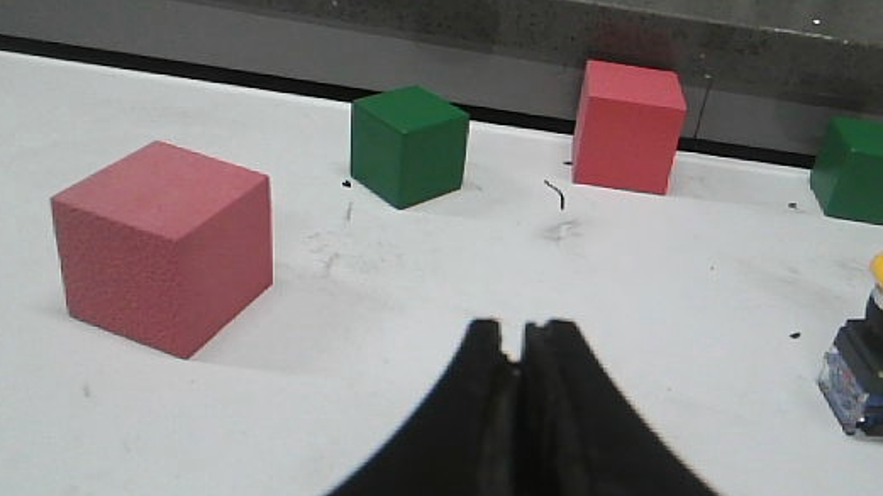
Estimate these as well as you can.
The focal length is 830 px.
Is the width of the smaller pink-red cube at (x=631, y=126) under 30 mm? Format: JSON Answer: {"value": false}
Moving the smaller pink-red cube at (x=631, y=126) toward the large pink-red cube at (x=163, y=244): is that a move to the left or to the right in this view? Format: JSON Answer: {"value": "left"}
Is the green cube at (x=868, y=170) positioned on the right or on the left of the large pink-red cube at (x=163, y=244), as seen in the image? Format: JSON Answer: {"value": "right"}
